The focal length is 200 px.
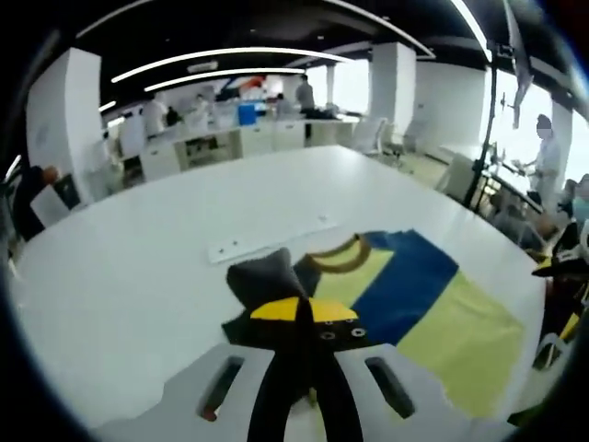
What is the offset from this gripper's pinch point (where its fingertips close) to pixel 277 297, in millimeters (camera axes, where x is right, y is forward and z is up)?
(-14, 1, -5)

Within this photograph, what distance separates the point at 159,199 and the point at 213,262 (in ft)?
1.332

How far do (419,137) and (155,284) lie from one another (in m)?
3.697

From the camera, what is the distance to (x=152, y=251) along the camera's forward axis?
1.093 feet

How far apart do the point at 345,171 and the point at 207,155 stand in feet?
12.171

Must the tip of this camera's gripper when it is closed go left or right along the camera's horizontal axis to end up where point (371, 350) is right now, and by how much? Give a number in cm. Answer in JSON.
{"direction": "right", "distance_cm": 2.7}

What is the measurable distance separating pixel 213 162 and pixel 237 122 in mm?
1350

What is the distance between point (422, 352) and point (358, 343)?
22.7 centimetres

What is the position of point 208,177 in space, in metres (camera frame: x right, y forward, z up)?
(-0.349, 0.663, 0.147)

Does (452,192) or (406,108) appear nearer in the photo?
(452,192)

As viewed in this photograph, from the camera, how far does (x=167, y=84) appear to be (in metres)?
3.868

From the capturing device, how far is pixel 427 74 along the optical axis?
9.581 feet

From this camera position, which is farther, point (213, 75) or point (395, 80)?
point (213, 75)

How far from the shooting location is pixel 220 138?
3.850 m

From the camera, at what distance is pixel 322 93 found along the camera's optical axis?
518.1 cm

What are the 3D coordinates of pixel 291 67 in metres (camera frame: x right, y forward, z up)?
(-0.362, 5.229, 5.041)

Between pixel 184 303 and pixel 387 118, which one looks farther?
pixel 387 118

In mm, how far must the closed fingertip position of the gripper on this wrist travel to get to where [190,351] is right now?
203

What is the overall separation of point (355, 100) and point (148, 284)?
18.328 ft

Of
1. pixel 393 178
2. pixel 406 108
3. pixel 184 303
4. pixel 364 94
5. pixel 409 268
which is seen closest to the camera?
pixel 184 303

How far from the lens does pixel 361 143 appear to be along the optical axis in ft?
7.505

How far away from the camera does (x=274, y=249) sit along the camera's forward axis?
1.184ft

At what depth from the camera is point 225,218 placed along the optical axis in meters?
0.443

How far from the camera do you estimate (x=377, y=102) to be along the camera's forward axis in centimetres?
367.8

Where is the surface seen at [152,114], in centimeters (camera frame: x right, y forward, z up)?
(-291.3, 257.4, 198.1)

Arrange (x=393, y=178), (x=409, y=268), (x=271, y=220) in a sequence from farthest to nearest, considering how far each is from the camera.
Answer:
1. (x=393, y=178)
2. (x=271, y=220)
3. (x=409, y=268)

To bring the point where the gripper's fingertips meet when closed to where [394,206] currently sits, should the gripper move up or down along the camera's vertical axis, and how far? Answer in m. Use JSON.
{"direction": "up", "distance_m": 0.077}
